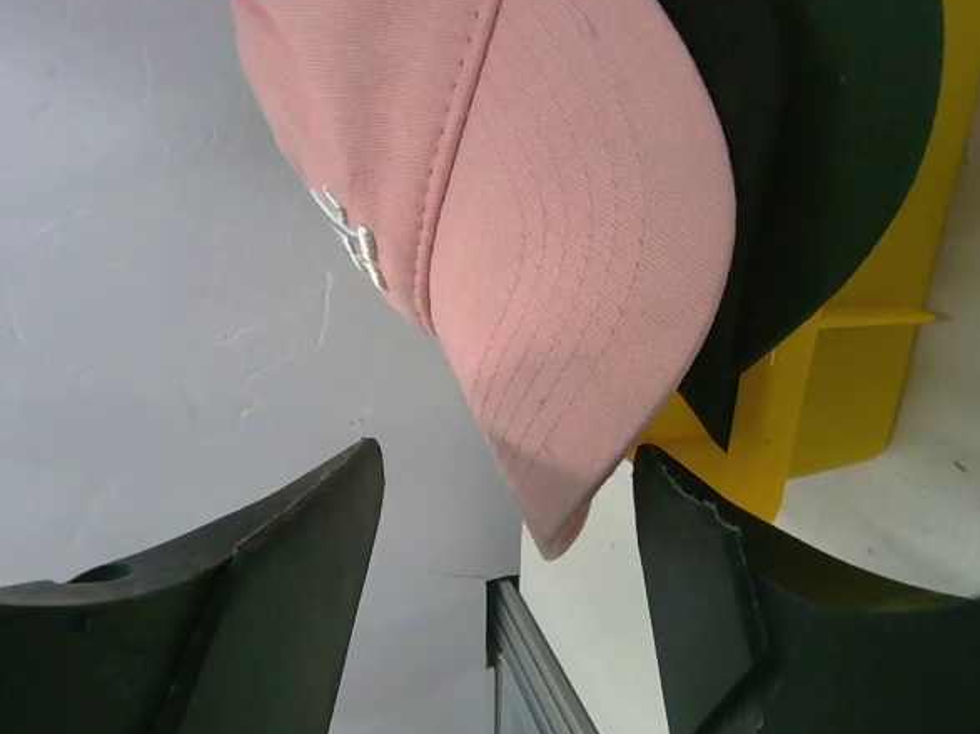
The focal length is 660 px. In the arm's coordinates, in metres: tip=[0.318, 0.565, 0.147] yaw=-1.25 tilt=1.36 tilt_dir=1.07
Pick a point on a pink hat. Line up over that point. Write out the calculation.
Pink hat: pixel (506, 140)
Going straight down, the gripper lands at: (808, 443)
Offset right in the picture ≈ 0.009 m (as if seen from straight overhead; perspective puts the point's pixel left of the landing spot)
Offset up in the picture ≈ 0.069 m
Picture right, in the arm's axes = (cos(yaw), sin(yaw)) = (cos(-1.25), sin(-1.25)) = (0.315, -0.949)
Picture up, in the arm's axes = (-sin(yaw), cos(yaw)) = (0.949, 0.315)
Move = offset right * picture right + offset up * picture up = 0.009 * (0.315, -0.949) + 0.069 * (0.949, 0.315) = (0.068, 0.013) m
New position = tip + move = (0.318, 0.565) + (0.068, 0.013) = (0.386, 0.578) m
Length of the move = sqrt(0.068^2 + 0.013^2) = 0.069 m
Lined up before moving (within 0.02 m)? 0.069 >= 0.02, so no
